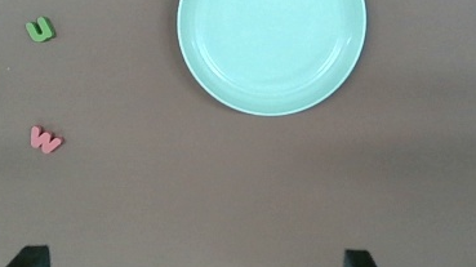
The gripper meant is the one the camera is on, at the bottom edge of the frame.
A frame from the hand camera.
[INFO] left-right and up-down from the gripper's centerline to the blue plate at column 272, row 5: 5.6 cm right / 9.5 cm up
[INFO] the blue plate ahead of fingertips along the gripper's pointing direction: 39.1 cm
